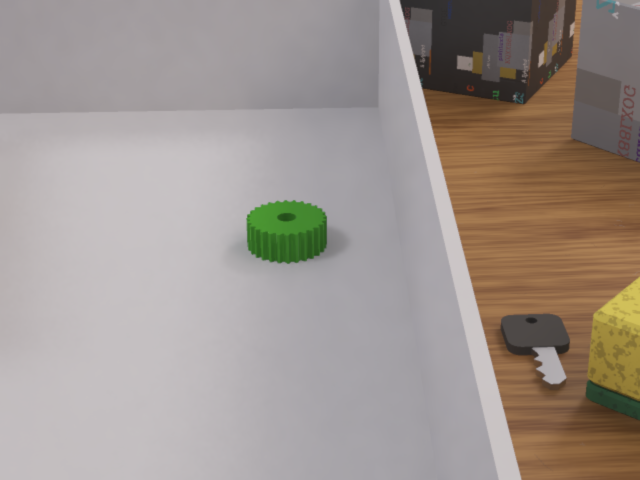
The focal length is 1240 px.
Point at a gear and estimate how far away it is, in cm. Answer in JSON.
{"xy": [286, 231], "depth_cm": 45.7}
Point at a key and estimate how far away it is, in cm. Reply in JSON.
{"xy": [538, 343], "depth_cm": 40.7}
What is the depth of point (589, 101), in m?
0.555
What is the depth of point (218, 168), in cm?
53.8
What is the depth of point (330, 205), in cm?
50.4
